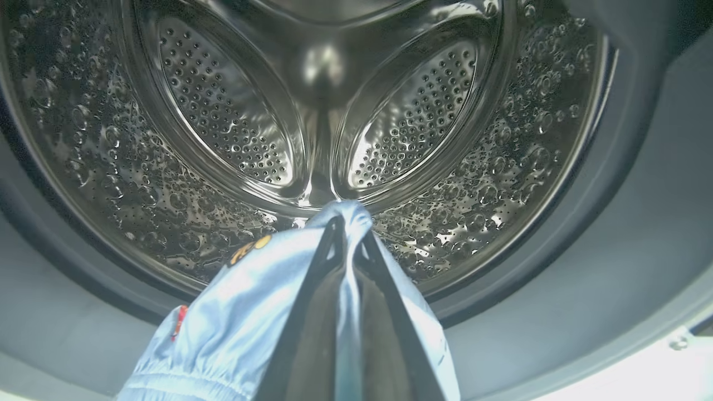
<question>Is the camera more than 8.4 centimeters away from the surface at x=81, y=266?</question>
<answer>Yep</answer>
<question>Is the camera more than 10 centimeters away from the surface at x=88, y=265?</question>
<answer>Yep</answer>
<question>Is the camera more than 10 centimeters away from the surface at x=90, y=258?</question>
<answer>Yep</answer>
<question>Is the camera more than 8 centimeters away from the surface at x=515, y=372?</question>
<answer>Yep</answer>
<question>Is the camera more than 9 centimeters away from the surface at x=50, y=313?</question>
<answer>Yep</answer>
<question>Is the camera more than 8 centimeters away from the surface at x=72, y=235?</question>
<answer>Yep</answer>
